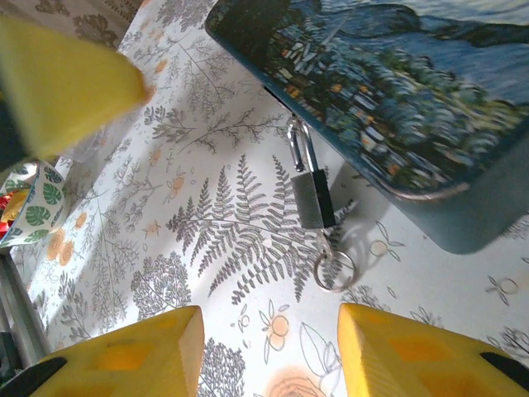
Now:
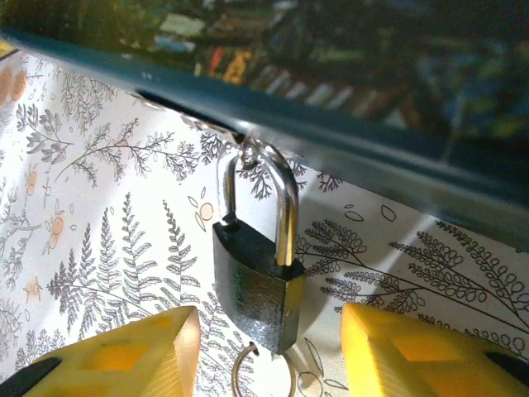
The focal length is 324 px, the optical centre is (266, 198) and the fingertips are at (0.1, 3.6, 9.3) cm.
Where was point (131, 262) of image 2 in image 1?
[243, 197]
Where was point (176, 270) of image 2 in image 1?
[281, 197]
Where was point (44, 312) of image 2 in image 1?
[161, 242]
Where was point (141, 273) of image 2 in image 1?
[252, 202]
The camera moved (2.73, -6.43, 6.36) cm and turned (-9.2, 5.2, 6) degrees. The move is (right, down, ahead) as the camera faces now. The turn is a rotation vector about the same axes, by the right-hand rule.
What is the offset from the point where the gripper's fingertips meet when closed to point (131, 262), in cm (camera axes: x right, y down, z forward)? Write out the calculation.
Same point in image 1: (243, 197)
Lens distortion: small
Without the rotation = (243, 197) rotated by (9.2, -5.2, -6) degrees = (210, 148)
Shift in y = 148 - 262 = -114 px
Pixels from centre = 148 - 198 = -50 px
Depth = (focal length × move down - pixels from centre × move ahead) / shift = (324 × (-6.43) - (-50) × 6.36) / (-114) = (-2083.32 - (-318)) / (-114) = -1765.32 / (-114) = 15.5 cm
Right of the camera = (x - centre x) × depth / focal length = (131 - 266) × 15.5 / 324 = -6.5 cm
Down from the camera = (y - centre y) × depth / focal length = (262 - 198) × 15.5 / 324 = 3.1 cm
Offset = (right, down, depth) - fingertips = (-6.5, 3.1, 15.5) - (0.1, 3.6, 9.3) = (-6.6, -0.5, 6.2) cm
Would closing now pinch that exact spot? no
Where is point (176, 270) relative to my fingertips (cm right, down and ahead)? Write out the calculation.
Same point in image 1: (281, 197)
Lens distortion: small
Without the rotation = (281, 197) rotated by (9.2, -5.2, -6) degrees = (249, 145)
Shift in y = 145 - 270 = -125 px
Pixels from centre = 145 - 198 = -53 px
Depth = (focal length × move down - pixels from centre × move ahead) / shift = (324 × (-6.43) - (-53) × 6.36) / (-125) = (-2083.32 - (-337.08)) / (-125) = -1746.24 / (-125) = 14.0 cm
Right of the camera = (x - centre x) × depth / focal length = (176 - 266) × 14.0 / 324 = -3.9 cm
Down from the camera = (y - centre y) × depth / focal length = (270 - 198) × 14.0 / 324 = 3.1 cm
Offset = (right, down, depth) - fingertips = (-3.9, 3.1, 14.0) - (0.1, 3.6, 9.3) = (-4.0, -0.5, 4.7) cm
Would closing now pinch that exact spot? no
